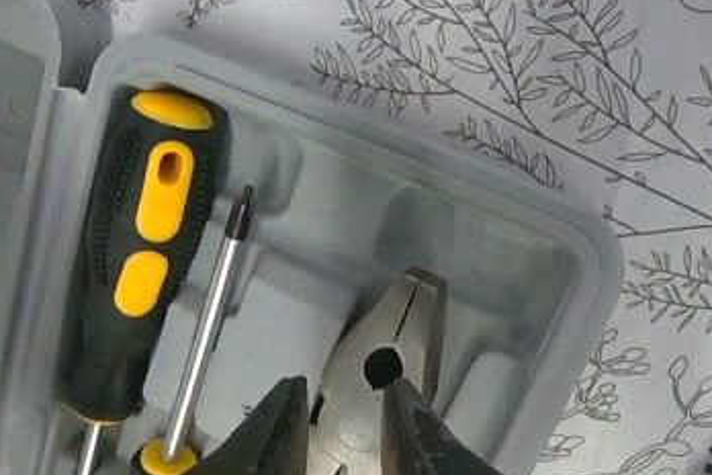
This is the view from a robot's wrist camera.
**Suppose the pliers at (395, 342) leans over sideways onto the black-and-yellow screwdriver at (164, 152). Which side of the pliers at (395, 342) should be propped, right or left, camera's view?**
left

**If your eyes travel down the frame, which of the pliers at (395, 342) or the black-and-yellow screwdriver at (164, 152) is the final one they meet?**
the pliers

**To shove the black-and-yellow screwdriver at (164, 152) toward the middle of the image, which side of it do you press on, left or right?**
left

